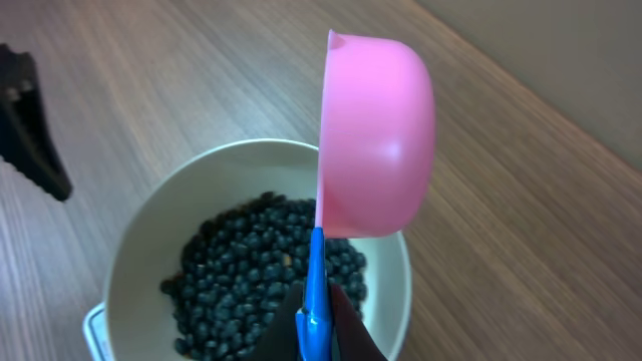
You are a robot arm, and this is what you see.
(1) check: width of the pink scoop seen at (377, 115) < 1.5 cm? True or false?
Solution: false
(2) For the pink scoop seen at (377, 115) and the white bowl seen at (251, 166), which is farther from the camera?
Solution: white bowl
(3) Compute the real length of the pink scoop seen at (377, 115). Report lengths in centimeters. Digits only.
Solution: 7.0
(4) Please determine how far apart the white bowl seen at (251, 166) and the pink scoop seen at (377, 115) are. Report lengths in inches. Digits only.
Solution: 5.7
